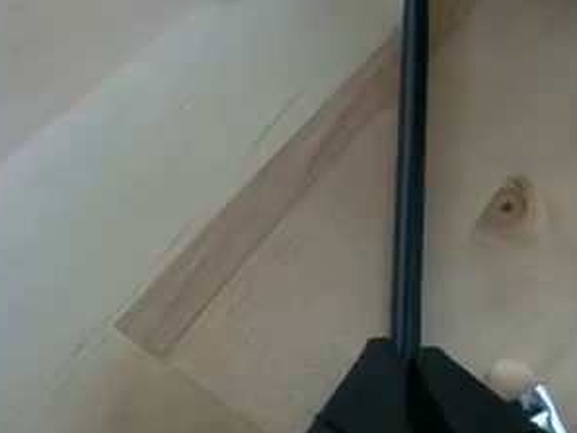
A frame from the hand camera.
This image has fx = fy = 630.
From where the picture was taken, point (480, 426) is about 7 centimetres away.
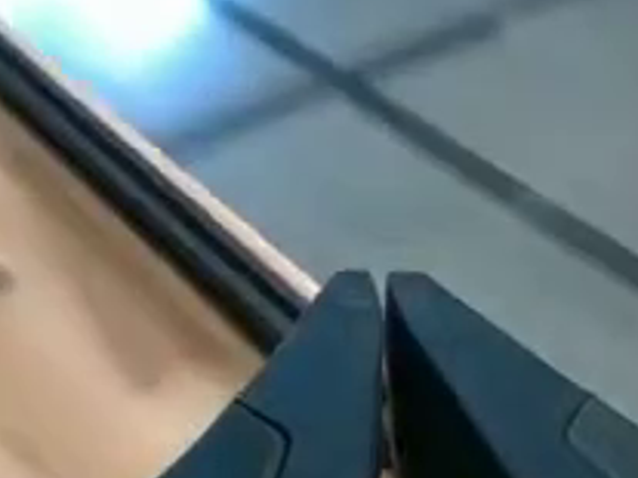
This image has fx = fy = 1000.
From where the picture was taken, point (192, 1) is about 234 centimetres away.
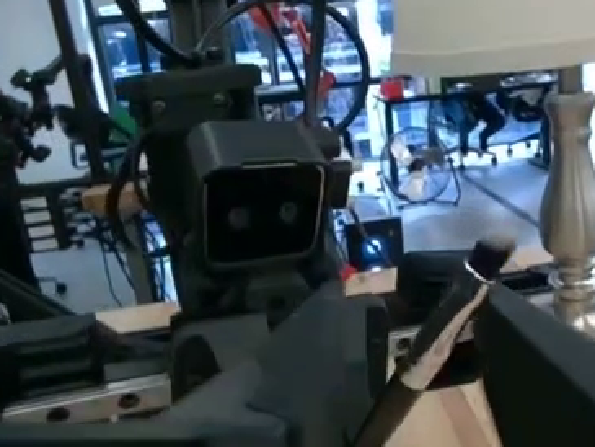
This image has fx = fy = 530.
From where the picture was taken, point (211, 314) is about 20 centimetres away.
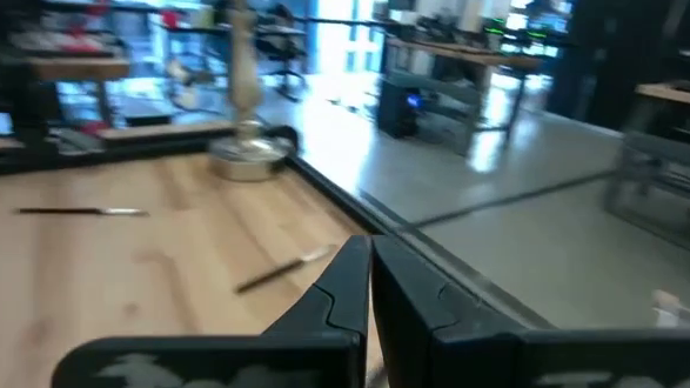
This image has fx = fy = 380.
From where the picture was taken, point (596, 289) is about 179 centimetres away.
